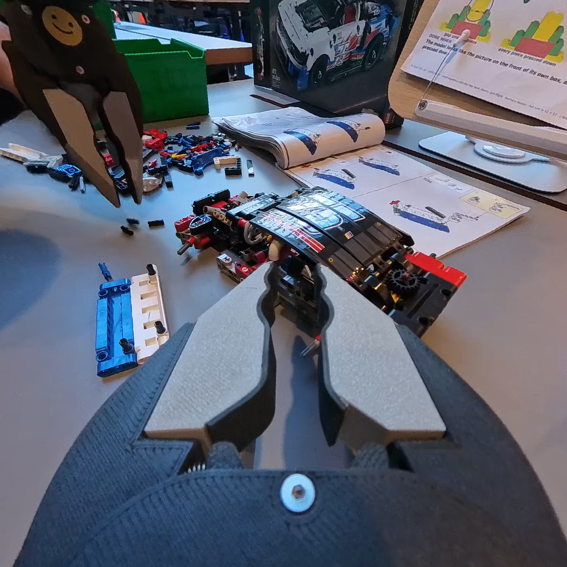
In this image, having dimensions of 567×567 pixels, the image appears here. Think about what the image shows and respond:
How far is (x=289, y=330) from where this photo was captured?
8.68 inches

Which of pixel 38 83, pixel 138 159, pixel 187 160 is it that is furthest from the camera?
pixel 187 160

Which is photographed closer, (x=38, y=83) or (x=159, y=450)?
(x=159, y=450)

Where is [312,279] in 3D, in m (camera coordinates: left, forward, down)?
(-0.018, 0.179, -0.002)

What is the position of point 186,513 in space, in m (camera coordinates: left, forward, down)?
(0.016, 0.046, 0.038)

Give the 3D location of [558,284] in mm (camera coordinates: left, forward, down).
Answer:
(-251, 251, 1)

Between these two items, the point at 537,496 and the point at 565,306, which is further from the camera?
the point at 565,306

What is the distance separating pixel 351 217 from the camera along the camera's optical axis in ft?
0.683

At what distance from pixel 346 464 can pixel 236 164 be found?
0.391 metres

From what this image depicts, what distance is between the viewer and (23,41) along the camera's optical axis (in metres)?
0.241

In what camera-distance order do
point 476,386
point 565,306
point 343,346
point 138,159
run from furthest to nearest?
point 138,159 > point 565,306 > point 476,386 > point 343,346

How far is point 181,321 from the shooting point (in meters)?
0.228

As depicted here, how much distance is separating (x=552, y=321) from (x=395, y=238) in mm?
151

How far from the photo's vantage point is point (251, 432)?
0.232 ft

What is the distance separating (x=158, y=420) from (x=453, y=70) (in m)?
0.511

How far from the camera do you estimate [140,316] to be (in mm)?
223

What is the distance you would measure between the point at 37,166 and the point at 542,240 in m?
0.634

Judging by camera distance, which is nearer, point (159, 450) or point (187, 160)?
point (159, 450)

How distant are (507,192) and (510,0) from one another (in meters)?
0.219

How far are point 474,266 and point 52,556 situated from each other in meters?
0.321

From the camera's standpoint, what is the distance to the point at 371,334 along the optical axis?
89 millimetres

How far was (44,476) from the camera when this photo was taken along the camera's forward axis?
15.4cm

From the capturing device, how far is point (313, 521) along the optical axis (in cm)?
4.5
